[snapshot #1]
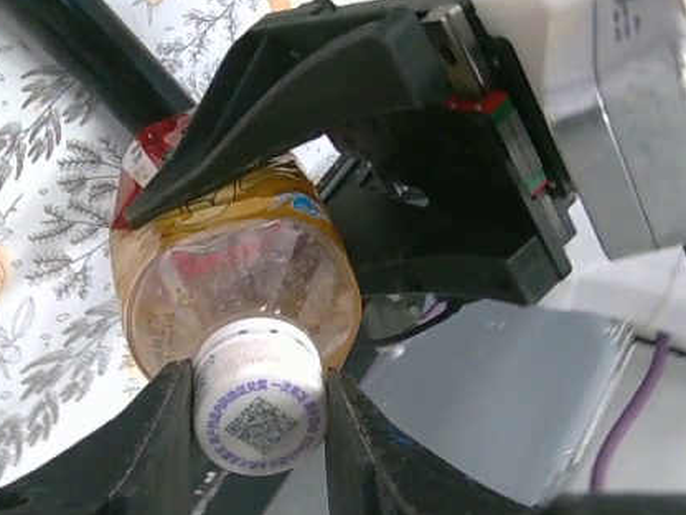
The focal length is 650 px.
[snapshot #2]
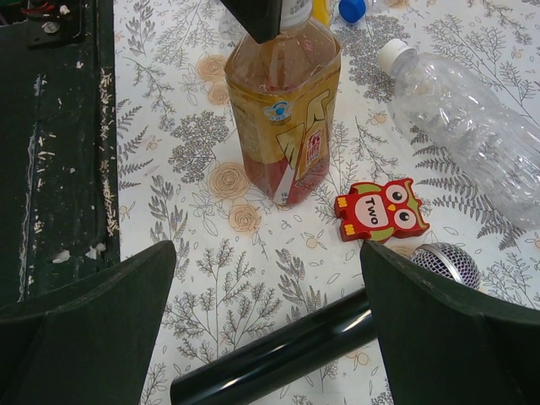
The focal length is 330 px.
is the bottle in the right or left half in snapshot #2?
right
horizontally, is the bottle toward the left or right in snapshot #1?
left
